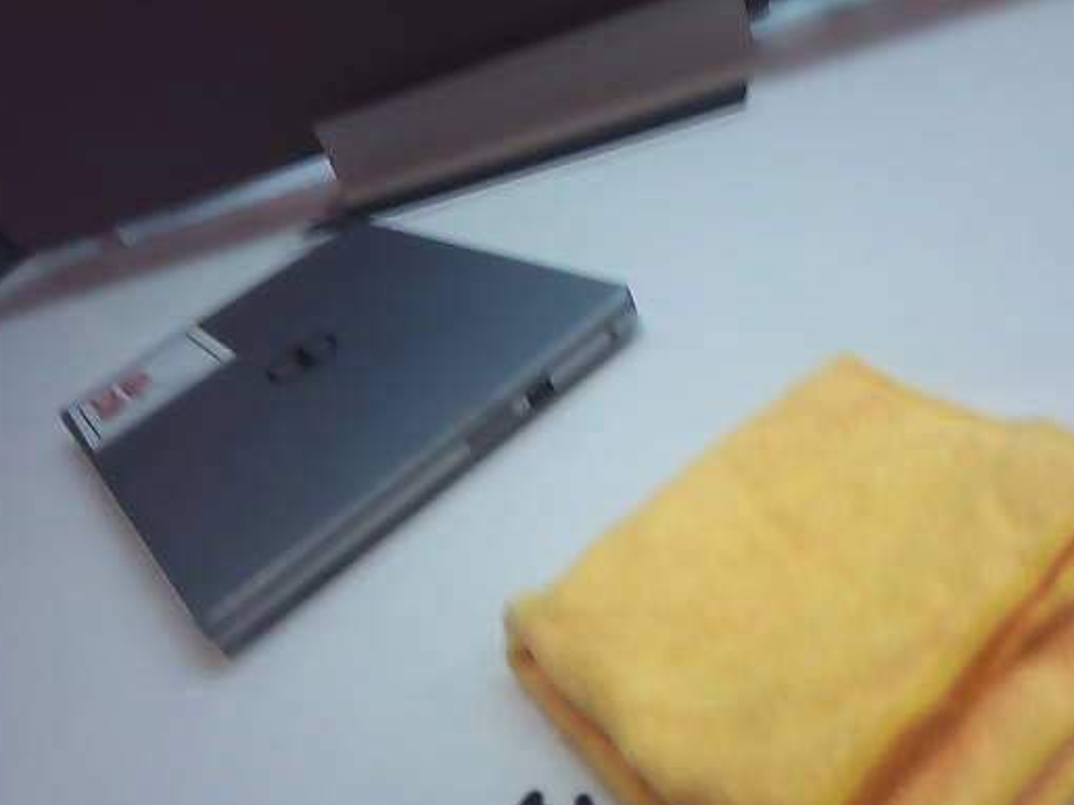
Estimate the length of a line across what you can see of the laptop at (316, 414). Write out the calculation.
Actual size ≈ 22.6 cm
Edges: (140, 537), (533, 264)
Size in the image = √((533 - 140)² + (537 - 264)²) = 479 px
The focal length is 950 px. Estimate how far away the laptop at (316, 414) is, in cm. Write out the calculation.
Depth = focal length × actual size / size in the image = 950 × 22.6 / 479 = 44.8 cm
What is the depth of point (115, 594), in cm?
43.5
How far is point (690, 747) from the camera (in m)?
0.227
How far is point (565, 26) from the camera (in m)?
0.722
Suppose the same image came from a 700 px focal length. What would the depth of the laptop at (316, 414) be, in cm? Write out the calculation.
Depth = focal length × actual size / size in the image = 700 × 22.6 / 479 = 33.0 cm
